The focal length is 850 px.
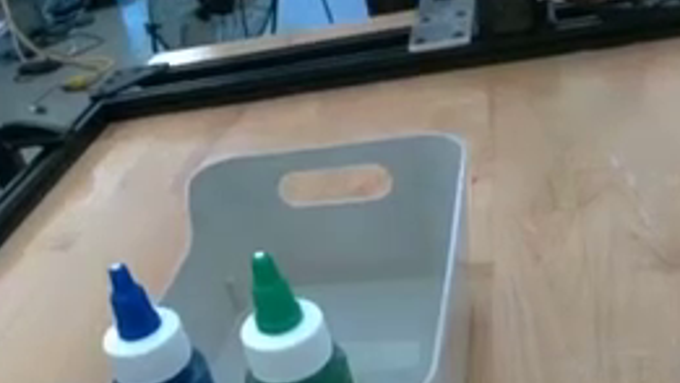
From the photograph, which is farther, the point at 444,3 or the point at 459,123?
the point at 444,3

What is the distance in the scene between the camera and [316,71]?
2.503ft

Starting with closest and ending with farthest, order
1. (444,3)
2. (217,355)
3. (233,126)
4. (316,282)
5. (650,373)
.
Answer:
(650,373), (217,355), (316,282), (233,126), (444,3)

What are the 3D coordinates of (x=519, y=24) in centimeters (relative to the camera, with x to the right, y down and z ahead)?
(14.7, -13.5, 71.8)

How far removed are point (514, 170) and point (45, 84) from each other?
135.66 inches

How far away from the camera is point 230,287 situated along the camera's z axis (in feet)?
1.53

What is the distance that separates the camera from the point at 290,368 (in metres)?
0.26

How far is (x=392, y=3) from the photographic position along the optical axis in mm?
1237

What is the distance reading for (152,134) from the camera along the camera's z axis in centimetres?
76.8

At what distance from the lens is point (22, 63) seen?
13.375 feet

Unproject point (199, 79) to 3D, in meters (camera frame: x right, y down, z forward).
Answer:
(-0.141, -0.109, 0.848)

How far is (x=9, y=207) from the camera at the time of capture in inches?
25.71

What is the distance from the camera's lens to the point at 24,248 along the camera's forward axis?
0.61m

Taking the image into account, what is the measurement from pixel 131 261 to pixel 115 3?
4235 mm

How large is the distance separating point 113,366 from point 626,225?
0.30 m

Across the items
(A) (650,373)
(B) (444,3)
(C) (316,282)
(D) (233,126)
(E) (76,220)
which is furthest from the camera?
(B) (444,3)

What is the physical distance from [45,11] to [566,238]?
421.5cm

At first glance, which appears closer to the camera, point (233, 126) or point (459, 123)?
point (459, 123)

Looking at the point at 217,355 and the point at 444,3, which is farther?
the point at 444,3

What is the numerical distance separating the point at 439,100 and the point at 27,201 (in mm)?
339

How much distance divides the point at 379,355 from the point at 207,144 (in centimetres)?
34.9

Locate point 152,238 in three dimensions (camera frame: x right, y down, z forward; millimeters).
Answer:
(-130, 33, 577)

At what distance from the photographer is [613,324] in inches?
15.55
